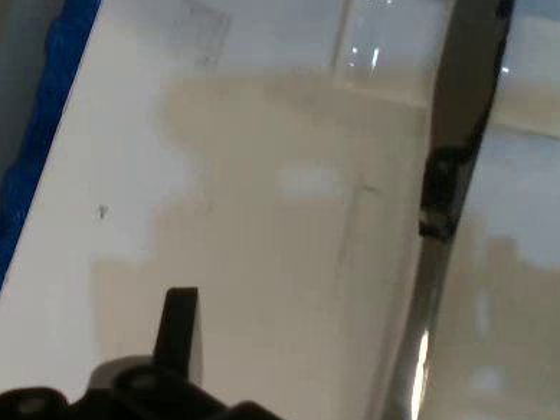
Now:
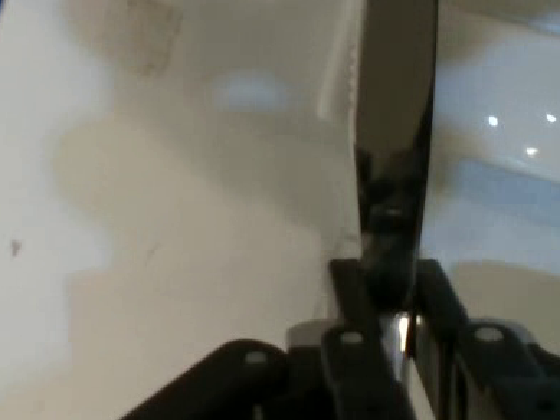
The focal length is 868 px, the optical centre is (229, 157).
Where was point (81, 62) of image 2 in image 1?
[154, 58]
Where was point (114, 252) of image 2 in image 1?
[181, 207]
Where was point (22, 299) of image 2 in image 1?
[109, 250]
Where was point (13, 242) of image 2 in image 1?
[101, 207]
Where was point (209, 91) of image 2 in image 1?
[252, 75]
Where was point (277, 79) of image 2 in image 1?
[304, 63]
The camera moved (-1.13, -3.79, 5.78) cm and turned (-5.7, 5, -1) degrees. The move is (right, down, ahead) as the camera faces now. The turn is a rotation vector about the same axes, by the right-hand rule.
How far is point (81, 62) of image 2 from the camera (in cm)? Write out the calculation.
In image 1: (154, 58)
Lens distortion: small
With the camera's turn undone = (154, 58) rotated by (5.7, -5, 1) degrees = (78, -35)
Disparity in y = -35 - 62 = -97 px
Pixels from centre = -35 - 157 = -192 px
Depth = (focal length × move down - pixels from centre × move ahead) / disparity = (868 × (-3.79) - (-192) × 5.78) / (-97) = (-3289.72 - (-1109.76)) / (-97) = -2179.96 / (-97) = 22.5 cm
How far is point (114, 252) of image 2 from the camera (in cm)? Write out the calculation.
In image 1: (181, 207)
Lens distortion: small
With the camera's turn undone = (181, 207) rotated by (5.7, -5, 1) degrees = (104, 119)
Disparity in y = 119 - 252 = -133 px
Pixels from centre = 119 - 157 = -38 px
Depth = (focal length × move down - pixels from centre × move ahead) / disparity = (868 × (-3.79) - (-38) × 5.78) / (-133) = (-3289.72 - (-219.64)) / (-133) = -3070.08 / (-133) = 23.1 cm
